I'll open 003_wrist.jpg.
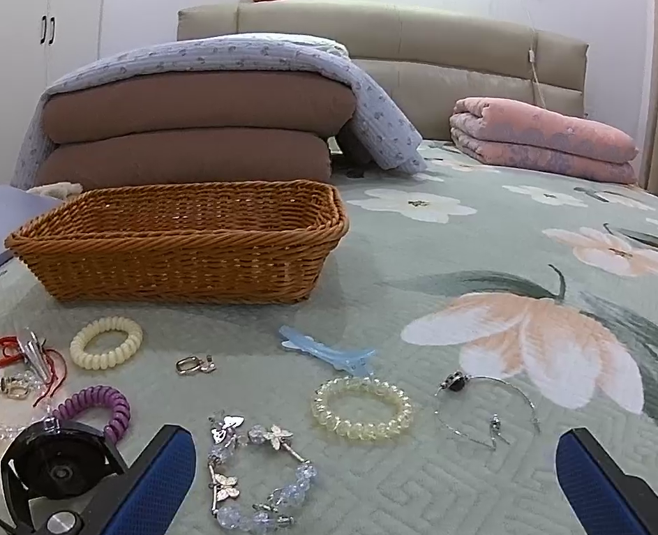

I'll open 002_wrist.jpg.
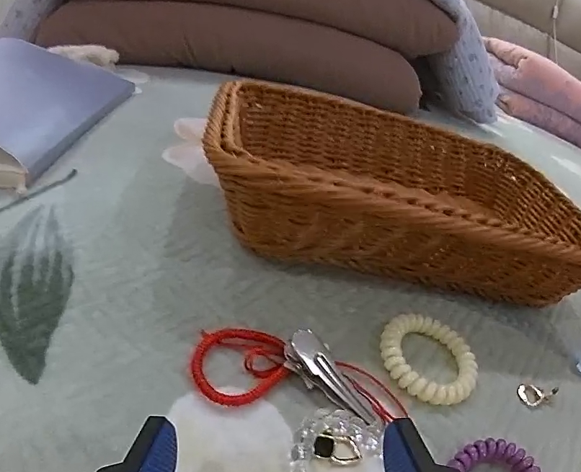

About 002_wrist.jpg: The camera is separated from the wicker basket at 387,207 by 20 cm.
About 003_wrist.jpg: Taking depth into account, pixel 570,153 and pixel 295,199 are 117 cm apart.
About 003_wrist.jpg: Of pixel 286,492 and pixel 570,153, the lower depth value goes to pixel 286,492.
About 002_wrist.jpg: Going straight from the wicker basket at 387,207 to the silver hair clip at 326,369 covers 8 cm.
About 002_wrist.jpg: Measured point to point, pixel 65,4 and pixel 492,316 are 72 cm apart.
